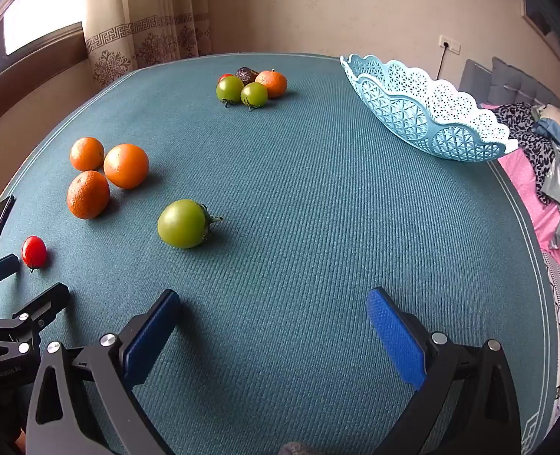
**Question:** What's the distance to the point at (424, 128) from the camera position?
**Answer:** 14 cm

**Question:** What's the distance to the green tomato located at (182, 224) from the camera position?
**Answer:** 11 cm

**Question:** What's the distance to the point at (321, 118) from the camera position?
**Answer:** 22 cm

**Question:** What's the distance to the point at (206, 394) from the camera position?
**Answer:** 8 cm

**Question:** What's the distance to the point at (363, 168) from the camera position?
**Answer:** 17 cm

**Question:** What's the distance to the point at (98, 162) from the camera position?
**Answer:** 17 cm

